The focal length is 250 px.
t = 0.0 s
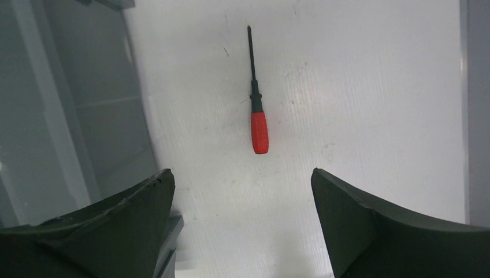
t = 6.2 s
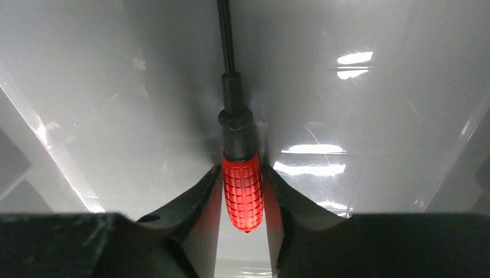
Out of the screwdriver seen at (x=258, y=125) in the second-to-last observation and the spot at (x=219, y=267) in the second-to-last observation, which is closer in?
the screwdriver seen at (x=258, y=125) in the second-to-last observation
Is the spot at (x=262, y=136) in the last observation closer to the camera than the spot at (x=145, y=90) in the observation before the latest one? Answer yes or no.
yes
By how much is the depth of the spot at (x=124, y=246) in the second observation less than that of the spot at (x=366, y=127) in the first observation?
301 mm
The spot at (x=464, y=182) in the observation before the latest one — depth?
353 mm
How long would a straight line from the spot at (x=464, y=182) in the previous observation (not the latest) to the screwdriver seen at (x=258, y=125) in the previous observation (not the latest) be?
310 mm
